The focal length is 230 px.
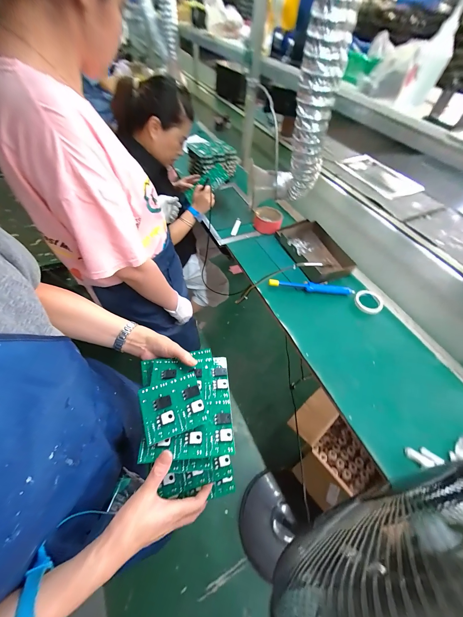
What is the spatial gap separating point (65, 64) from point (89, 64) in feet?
0.165

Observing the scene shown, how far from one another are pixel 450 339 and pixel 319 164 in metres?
0.863

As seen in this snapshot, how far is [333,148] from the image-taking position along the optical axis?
1.745 meters

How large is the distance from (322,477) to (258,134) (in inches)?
91.83

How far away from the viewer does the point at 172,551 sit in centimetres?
102.6

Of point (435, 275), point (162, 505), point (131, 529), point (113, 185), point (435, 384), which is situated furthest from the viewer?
point (435, 275)

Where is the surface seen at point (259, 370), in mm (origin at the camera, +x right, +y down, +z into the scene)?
(181, 408, 1492)

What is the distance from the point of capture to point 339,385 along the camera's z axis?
2.133 feet

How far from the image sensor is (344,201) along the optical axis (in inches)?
50.74

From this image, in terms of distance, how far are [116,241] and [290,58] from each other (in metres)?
1.141

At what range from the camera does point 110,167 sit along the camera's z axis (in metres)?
0.406

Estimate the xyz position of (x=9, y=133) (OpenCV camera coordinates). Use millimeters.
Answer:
(-323, -255, 331)

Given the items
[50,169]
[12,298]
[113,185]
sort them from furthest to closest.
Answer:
[113,185] → [50,169] → [12,298]

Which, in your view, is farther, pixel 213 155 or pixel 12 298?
pixel 213 155

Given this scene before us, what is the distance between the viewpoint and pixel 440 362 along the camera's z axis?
707mm

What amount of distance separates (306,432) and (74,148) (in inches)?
52.01

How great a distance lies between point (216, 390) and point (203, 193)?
0.795 meters

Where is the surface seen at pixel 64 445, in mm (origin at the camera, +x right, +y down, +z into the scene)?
(-175, 144, 239)

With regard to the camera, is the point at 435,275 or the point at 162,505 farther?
the point at 435,275

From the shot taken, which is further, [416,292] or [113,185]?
[416,292]

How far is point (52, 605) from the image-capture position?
22.6 centimetres

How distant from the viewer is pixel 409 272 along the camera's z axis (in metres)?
1.091

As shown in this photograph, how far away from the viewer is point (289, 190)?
3.389 feet
